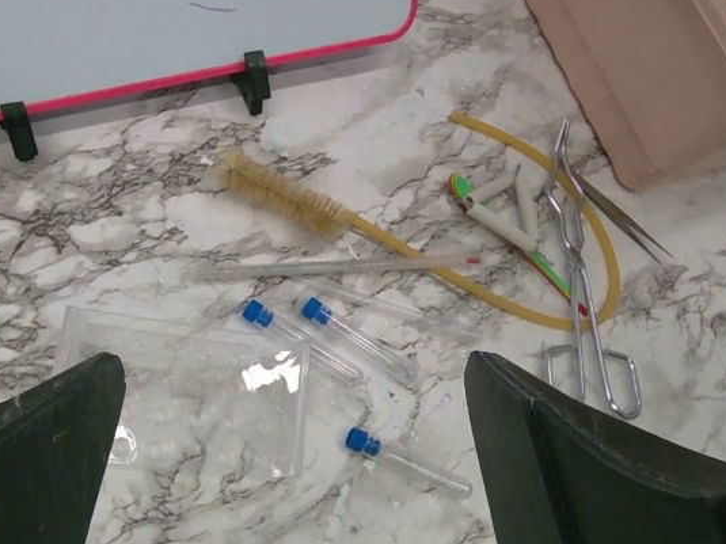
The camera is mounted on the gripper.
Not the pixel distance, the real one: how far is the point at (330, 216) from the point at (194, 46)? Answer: ~13.7 centimeters.
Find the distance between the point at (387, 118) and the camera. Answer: ~45.3 centimeters.
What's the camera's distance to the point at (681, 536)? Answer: ~6.5 centimeters.
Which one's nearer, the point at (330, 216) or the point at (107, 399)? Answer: The point at (107, 399).
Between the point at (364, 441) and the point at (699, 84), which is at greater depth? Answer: The point at (699, 84).
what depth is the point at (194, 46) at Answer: ~36.9 centimeters.
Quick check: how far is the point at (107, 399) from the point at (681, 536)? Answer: ~11.7 centimeters.
